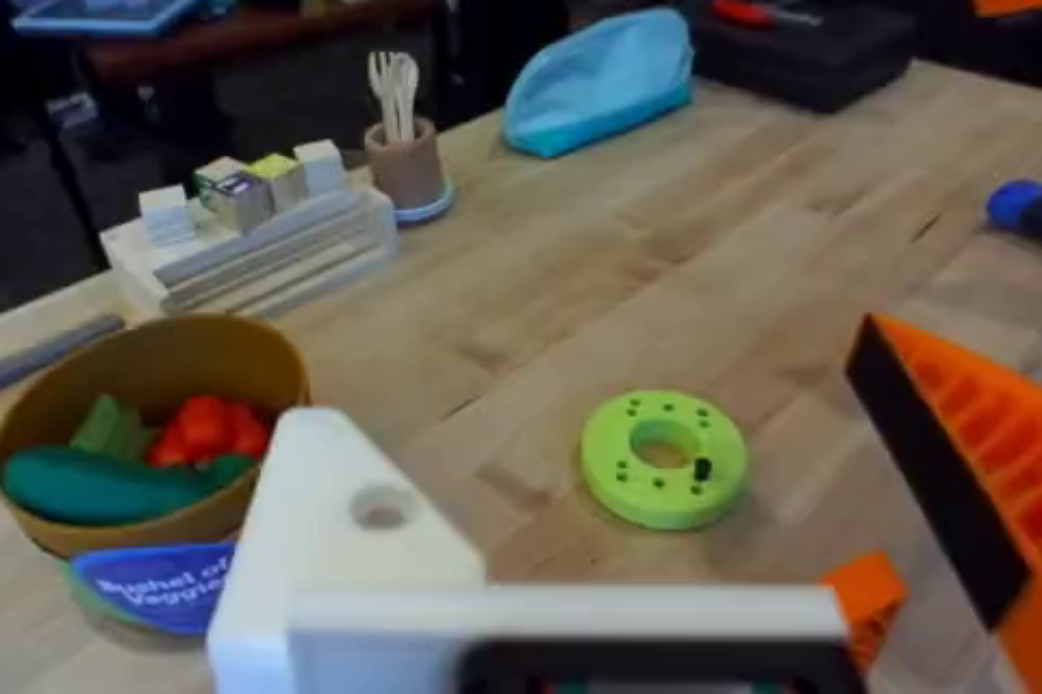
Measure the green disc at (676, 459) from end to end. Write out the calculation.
Actual size: about 8.7 cm
Opposite edges: (580, 459), (745, 459)
Apparent size = 745 - 580 = 165 px
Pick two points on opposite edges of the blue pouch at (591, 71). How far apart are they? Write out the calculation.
Actual size: about 10.2 cm
Opposite edges: (577, 33), (616, 134)
Apparent size = sqrt((616 - 577)^2 + (134 - 33)^2) = 108 px
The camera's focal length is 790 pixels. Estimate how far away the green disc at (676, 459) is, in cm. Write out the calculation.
Distance = focal length * actual size / apparent size = 790 * 8.7 / 165 = 41.7 cm
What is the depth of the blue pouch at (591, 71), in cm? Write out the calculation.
Distance = focal length * actual size / apparent size = 790 * 10.2 / 108 = 74.6 cm
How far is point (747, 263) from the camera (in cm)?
59.5
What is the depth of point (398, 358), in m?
0.525
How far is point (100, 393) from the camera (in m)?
0.401
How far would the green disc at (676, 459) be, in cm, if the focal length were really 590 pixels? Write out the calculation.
Distance = focal length * actual size / apparent size = 590 * 8.7 / 165 = 31.1 cm
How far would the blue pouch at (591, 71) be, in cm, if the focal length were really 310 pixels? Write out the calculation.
Distance = focal length * actual size / apparent size = 310 * 10.2 / 108 = 29.3 cm
